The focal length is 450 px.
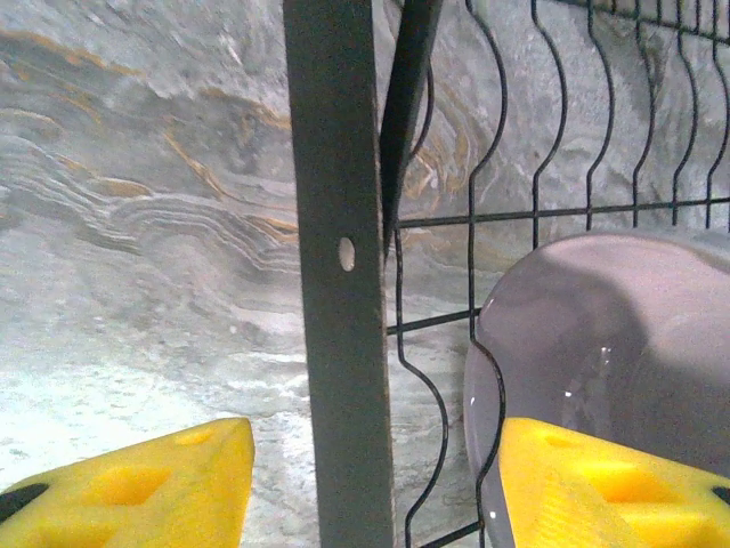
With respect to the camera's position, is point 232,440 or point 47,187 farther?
point 47,187

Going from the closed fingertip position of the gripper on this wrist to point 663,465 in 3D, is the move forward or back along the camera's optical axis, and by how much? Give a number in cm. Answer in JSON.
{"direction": "back", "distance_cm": 2.4}

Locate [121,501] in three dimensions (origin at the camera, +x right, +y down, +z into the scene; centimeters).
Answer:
(-4.0, 3.6, 7.1)

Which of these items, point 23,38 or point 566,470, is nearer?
point 566,470

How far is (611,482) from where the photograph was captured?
71 millimetres

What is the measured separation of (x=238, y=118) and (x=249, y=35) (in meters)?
0.028

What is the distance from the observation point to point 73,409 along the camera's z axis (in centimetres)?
13.5

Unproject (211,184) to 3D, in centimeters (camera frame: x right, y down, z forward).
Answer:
(-5.3, -3.0, 14.9)

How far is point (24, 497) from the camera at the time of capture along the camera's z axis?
0.202 feet

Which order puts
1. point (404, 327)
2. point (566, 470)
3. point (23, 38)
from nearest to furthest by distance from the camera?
point (566, 470), point (23, 38), point (404, 327)

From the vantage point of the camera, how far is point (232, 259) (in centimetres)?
15.4

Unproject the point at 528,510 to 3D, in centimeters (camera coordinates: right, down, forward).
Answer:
(2.8, 4.2, 7.8)

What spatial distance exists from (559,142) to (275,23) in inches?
5.91

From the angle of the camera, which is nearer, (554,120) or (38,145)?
(38,145)

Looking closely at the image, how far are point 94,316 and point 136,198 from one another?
0.126 feet

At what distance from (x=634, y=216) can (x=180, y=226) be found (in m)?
0.248

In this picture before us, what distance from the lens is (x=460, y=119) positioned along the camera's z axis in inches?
7.73

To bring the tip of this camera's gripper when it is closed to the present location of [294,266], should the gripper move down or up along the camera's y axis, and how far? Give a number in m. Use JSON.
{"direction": "up", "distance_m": 0.038}

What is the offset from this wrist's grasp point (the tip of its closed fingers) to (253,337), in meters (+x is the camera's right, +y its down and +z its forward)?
(-0.043, -0.013, 0.066)

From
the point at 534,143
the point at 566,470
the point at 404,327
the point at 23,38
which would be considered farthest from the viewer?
the point at 534,143

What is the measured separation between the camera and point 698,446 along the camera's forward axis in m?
0.148

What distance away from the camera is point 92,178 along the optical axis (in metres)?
0.133

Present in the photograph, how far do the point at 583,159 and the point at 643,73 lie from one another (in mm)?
74

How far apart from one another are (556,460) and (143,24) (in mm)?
160

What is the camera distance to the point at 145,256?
0.462ft

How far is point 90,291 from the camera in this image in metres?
0.134

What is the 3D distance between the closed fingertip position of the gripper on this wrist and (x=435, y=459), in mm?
124
